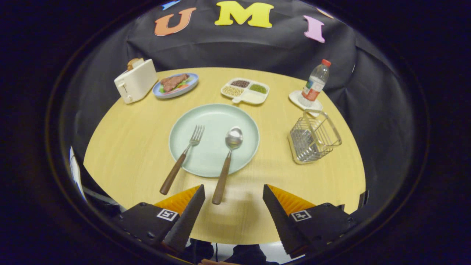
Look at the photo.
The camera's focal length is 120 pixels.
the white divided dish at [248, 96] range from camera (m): 0.39
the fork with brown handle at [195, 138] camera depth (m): 0.27
